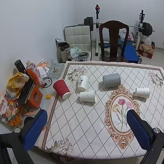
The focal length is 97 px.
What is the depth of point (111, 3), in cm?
154.8
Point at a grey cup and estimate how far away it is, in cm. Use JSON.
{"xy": [111, 80], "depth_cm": 57.9}
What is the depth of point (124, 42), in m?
1.242
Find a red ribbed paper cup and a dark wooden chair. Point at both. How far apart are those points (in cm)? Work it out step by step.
Red ribbed paper cup: pixel (61, 89), depth ≈ 57.0 cm
Dark wooden chair: pixel (113, 41), depth ≈ 123.0 cm
Gap across the image ≈ 80.1 cm
Depth gap = 123.0 − 57.0 = 66.0 cm
Distance = √(gap across the image² + depth gap²) = √(80.1² + 66.0²) = 103.8 cm
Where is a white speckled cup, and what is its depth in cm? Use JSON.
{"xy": [87, 95], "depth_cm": 53.6}
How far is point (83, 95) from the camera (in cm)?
54.6
